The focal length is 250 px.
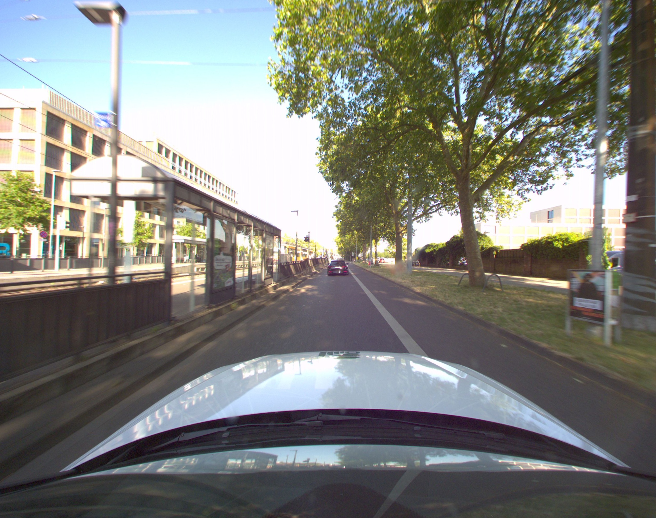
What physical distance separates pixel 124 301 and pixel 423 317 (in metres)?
5.90

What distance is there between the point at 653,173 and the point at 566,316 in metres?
3.67

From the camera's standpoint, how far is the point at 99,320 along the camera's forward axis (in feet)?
10.8

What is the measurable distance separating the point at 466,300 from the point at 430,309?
149 cm

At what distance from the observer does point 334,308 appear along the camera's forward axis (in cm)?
733

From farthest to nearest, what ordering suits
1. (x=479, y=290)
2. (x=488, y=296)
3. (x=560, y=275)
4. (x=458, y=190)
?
(x=560, y=275), (x=458, y=190), (x=479, y=290), (x=488, y=296)

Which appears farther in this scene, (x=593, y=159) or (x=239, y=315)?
(x=239, y=315)

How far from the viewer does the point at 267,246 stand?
10513 millimetres

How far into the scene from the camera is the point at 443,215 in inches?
1266

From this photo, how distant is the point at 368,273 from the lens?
23564mm

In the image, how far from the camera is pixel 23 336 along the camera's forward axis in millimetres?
2508

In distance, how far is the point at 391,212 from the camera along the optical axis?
30.9 meters

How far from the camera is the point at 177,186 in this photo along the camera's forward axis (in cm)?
473

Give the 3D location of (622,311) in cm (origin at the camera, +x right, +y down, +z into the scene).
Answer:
(642, 113, 530)

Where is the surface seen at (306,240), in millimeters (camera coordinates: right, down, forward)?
(-2174, -1933, 26711)

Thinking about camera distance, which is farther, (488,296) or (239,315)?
(488,296)

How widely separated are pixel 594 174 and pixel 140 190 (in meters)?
8.01

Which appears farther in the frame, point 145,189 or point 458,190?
point 458,190

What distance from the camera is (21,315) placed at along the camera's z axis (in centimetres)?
248

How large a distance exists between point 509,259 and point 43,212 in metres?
43.3

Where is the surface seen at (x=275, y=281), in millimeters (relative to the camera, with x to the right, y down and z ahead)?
(-2360, 1015, 11503)

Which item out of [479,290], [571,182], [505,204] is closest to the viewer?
[479,290]

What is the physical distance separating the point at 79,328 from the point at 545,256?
960 inches
